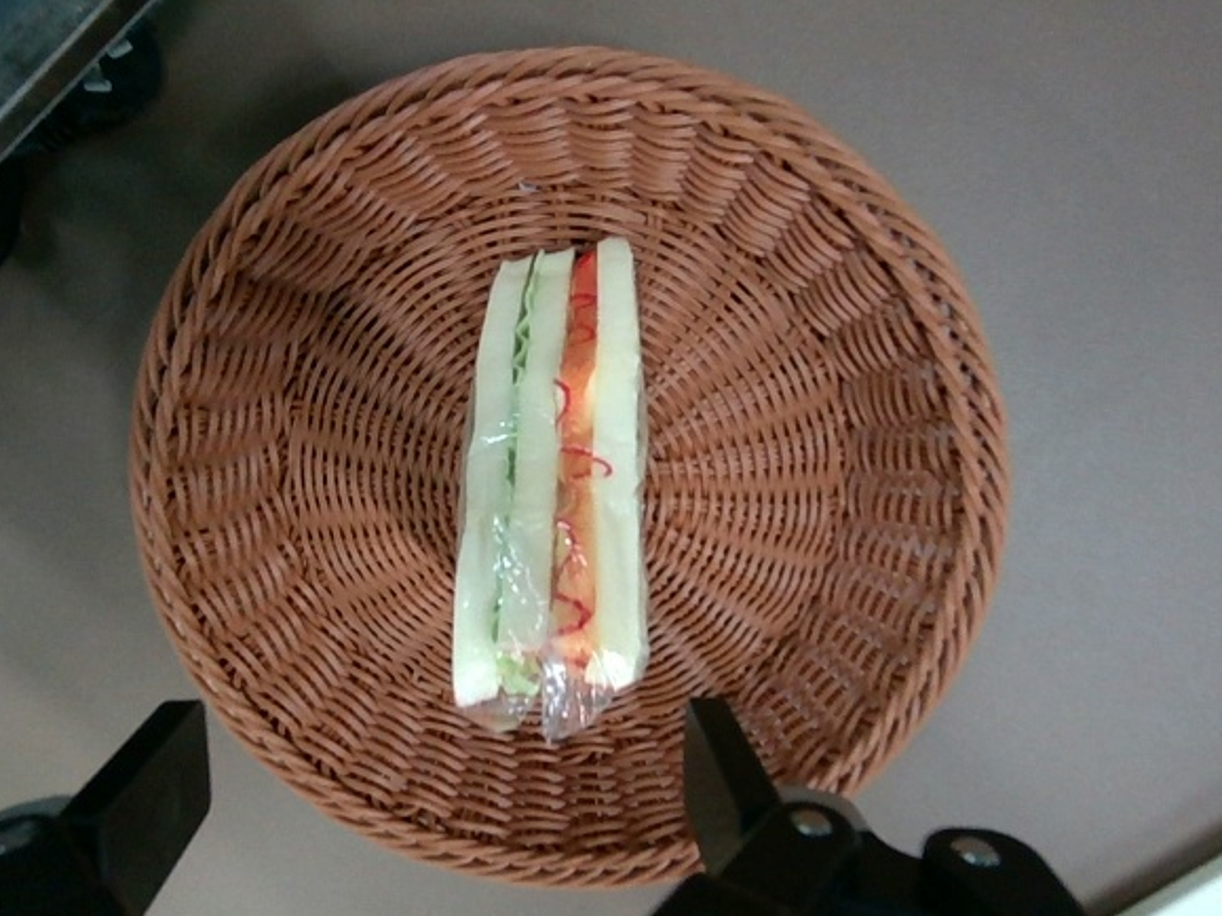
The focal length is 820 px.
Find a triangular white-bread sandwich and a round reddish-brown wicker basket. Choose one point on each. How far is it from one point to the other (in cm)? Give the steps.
Triangular white-bread sandwich: at (551, 497), depth ≈ 22.6 cm
Round reddish-brown wicker basket: at (822, 290), depth ≈ 27.6 cm
Gap across the image ≈ 11.3 cm
Depth gap = 27.6 − 22.6 = 5.0 cm
Distance = √(gap across the image² + depth gap²) = √(11.3² + 5.0²) = 12.4 cm
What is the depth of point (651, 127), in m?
0.253
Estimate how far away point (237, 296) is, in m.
0.273
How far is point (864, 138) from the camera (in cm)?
29.0
